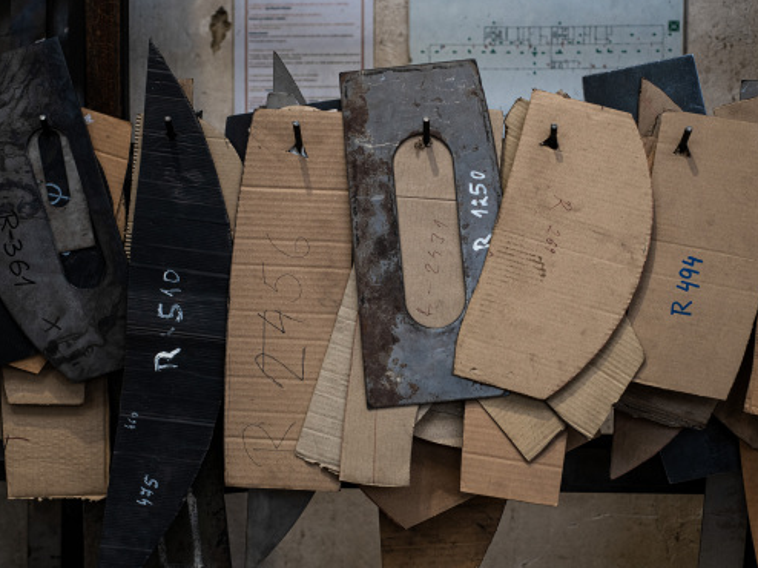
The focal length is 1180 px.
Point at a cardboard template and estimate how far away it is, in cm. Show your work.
Position in the image: (283, 293)
Endpoints: (264, 487), (301, 112)
Apparent size = √((301 - 264)² + (487 - 112)²) = 377 px
Real size ≈ 38.1 cm
Depth = focal length × real size / apparent size = 1180 × 38.1 / 377 = 119.3 cm
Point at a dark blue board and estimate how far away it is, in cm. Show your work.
Position in the image: (657, 75)
Endpoints: (585, 89), (698, 82)
Apparent size = √((698 - 585)² + (89 - 82)²) = 113 px
Real size ≈ 12.2 cm
Depth = focal length × real size / apparent size = 1180 × 12.2 / 113 = 127.4 cm
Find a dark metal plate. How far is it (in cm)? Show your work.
Position in the image: (378, 226)
Endpoints: (408, 401), (418, 66)
Apparent size = √((418 - 408)² + (401 - 66)²) = 335 px
Real size ≈ 33.7 cm
Depth = focal length × real size / apparent size = 1180 × 33.7 / 335 = 118.7 cm
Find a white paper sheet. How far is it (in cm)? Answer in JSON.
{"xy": [301, 26], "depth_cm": 200.2}
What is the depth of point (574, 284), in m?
1.17
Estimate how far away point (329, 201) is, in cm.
119.6
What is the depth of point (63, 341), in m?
1.19
